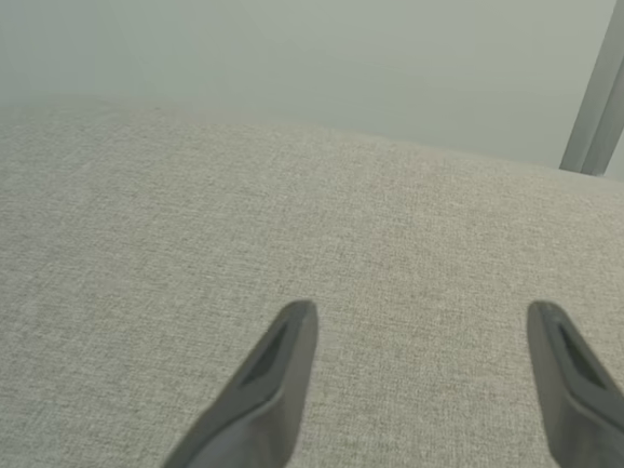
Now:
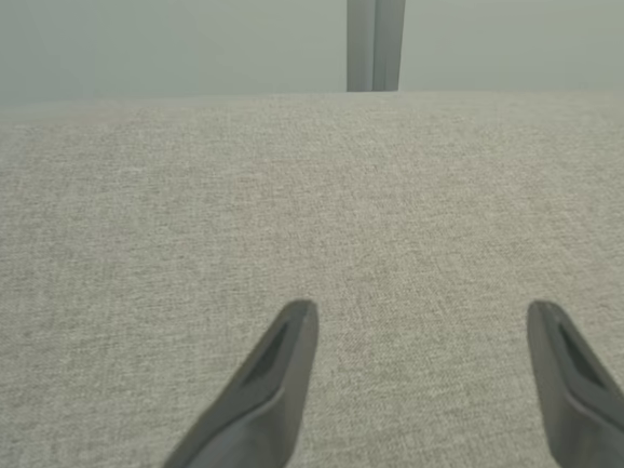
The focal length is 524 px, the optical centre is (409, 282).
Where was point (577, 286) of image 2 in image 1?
out of view
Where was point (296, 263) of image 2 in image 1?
[574, 299]
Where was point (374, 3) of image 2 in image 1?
[609, 96]
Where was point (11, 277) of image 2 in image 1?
[393, 257]
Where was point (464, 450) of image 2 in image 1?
out of view
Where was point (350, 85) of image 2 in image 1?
[566, 159]
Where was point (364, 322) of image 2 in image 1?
out of view
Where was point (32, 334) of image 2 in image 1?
[413, 297]
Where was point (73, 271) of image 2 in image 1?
[430, 264]
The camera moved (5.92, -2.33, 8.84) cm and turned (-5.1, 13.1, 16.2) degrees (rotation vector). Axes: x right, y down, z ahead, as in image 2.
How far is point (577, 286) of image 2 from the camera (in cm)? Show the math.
Same point in image 1: out of view, so can't triangulate
Depth by eye ≈ 19.2 cm
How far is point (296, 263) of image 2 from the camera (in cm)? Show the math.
Same point in image 1: (574, 299)
Lens distortion: small
Without the rotation = (574, 299) rotated by (5.1, -13.1, -16.2) degrees = (443, 225)
Shift in x = 443 − 296 = 147 px
Pixels from centre = 443 − 409 = 34 px
Depth = (focal length × move right − pixels from centre × move ahead) / shift = (524 × 5.92 − 34 × 8.84) / 147 = (3102.08 − 300.56) / 147 = 2801.52 / 147 = 19.1 cm
